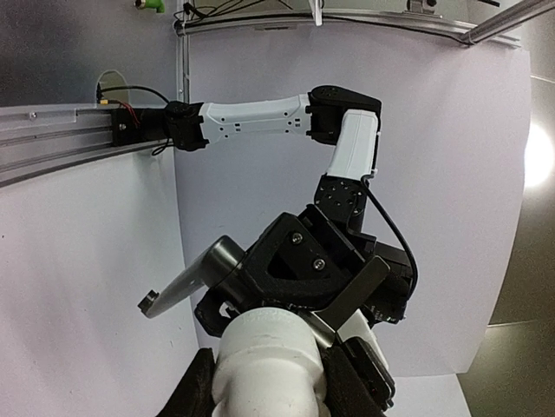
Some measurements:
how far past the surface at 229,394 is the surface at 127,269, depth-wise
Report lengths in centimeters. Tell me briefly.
48.7cm more distance.
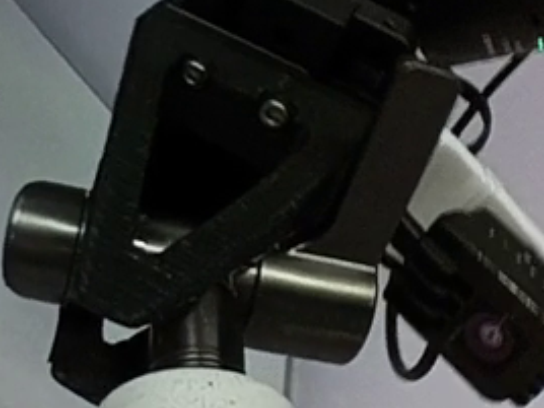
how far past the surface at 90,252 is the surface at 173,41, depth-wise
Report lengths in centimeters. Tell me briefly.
2.9cm more distance.
